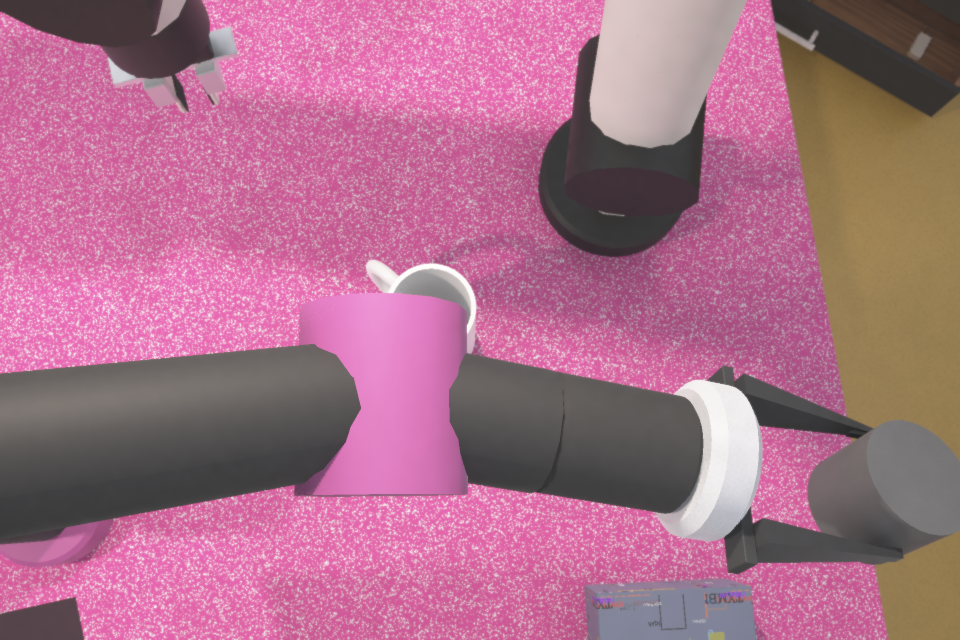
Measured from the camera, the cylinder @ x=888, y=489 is 399mm away.
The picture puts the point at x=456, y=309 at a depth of 363mm.
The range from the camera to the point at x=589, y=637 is 695mm.
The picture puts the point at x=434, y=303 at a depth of 353mm.
